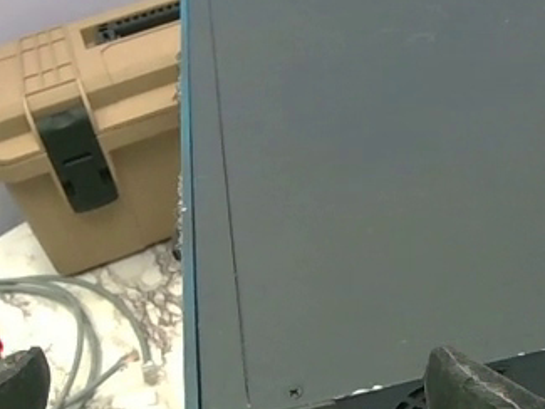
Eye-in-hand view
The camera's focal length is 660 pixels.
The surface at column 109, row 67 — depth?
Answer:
About 0.670 m from the camera.
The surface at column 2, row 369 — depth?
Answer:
About 0.126 m from the camera.
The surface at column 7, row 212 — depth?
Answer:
About 0.905 m from the camera.
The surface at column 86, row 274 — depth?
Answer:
About 0.760 m from the camera.
